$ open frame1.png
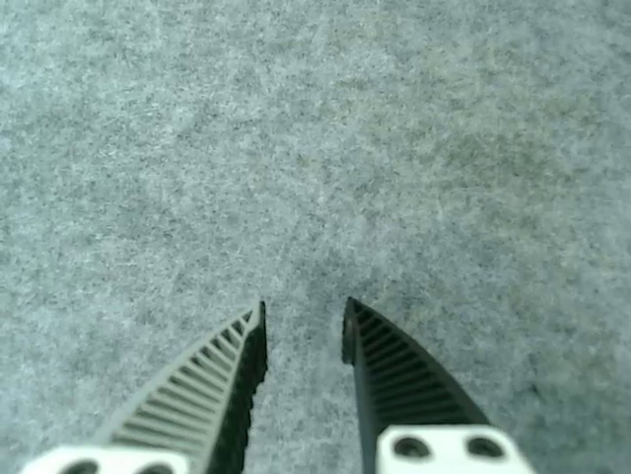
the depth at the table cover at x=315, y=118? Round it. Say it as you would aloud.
Seven inches
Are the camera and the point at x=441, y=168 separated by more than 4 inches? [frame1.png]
Yep
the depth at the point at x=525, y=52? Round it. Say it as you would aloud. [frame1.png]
Seven inches
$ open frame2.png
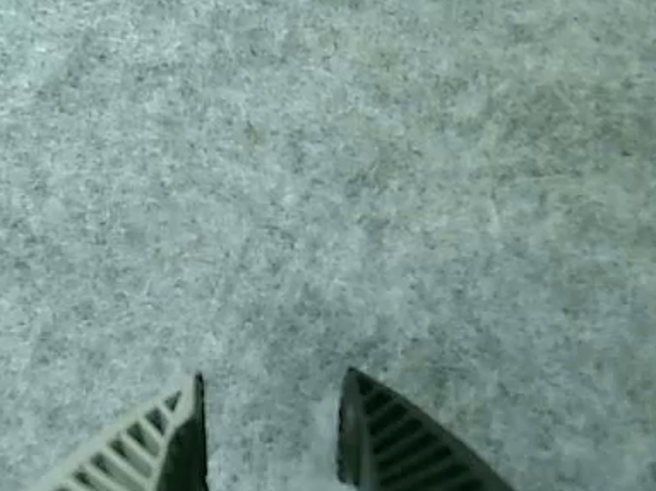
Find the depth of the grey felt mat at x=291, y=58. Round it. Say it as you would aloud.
Seven inches
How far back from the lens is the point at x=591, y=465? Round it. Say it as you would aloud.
Six inches
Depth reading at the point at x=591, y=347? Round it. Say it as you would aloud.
Seven inches
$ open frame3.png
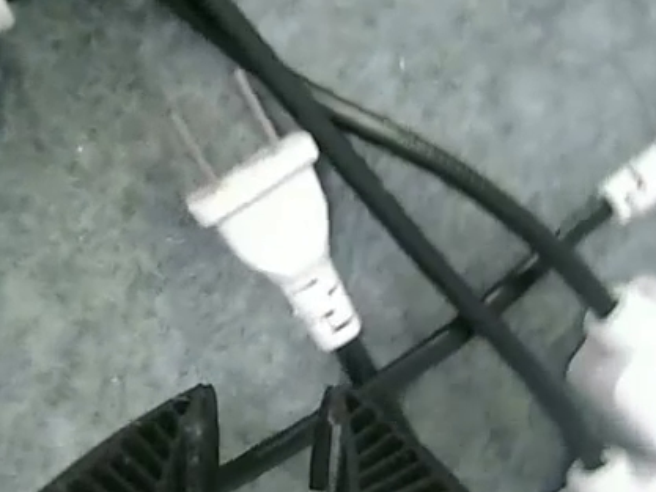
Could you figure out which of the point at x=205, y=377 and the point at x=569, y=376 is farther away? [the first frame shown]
The point at x=569, y=376
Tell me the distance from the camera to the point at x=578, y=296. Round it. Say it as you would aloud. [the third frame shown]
Six inches
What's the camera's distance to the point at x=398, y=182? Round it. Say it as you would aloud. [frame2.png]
Seven inches
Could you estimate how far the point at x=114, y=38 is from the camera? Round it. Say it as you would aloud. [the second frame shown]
Seven inches
